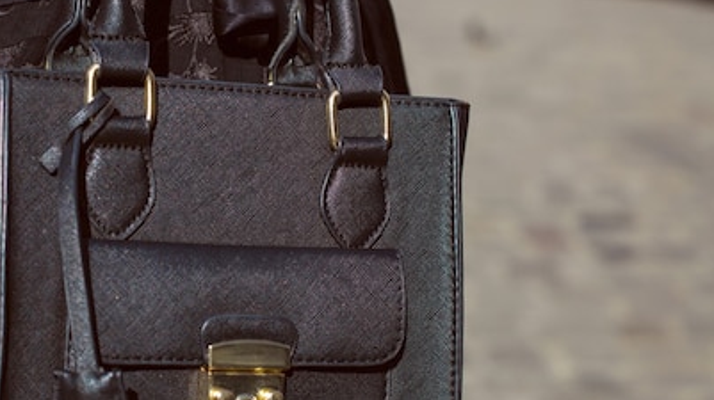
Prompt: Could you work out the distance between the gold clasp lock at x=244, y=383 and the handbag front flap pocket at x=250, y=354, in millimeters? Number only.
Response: 15

